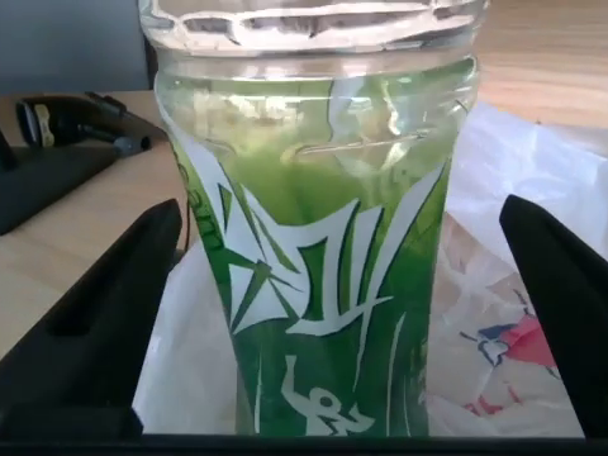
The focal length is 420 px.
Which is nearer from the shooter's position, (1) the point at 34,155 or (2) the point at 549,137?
(2) the point at 549,137

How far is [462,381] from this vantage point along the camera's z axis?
0.199 metres

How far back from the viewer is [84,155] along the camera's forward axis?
19.11 inches

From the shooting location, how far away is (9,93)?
14.33 inches

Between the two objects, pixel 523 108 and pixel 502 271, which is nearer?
pixel 502 271

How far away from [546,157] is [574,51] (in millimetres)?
165

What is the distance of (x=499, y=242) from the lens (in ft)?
0.791

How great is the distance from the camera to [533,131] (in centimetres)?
24.5

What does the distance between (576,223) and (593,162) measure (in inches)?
1.47

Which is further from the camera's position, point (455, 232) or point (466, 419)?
point (455, 232)

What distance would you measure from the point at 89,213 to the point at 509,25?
0.409 metres

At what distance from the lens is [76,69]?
34.2 centimetres

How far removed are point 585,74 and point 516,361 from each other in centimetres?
27.6

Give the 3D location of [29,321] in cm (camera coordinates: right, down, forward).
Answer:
(-17.5, 5.9, 26.8)

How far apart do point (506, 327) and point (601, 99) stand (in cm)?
25.5

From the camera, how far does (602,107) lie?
354 millimetres

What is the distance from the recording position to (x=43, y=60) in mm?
346

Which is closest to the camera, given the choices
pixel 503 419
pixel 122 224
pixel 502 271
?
pixel 503 419

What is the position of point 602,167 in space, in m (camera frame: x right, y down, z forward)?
(0.169, -0.034, 0.229)

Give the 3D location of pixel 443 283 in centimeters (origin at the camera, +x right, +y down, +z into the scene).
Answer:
(8.5, 3.4, 25.1)

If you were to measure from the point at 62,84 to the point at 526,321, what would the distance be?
38.7cm

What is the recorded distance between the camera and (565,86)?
1.168ft

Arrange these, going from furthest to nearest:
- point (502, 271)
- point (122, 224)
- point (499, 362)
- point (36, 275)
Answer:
point (122, 224)
point (36, 275)
point (502, 271)
point (499, 362)
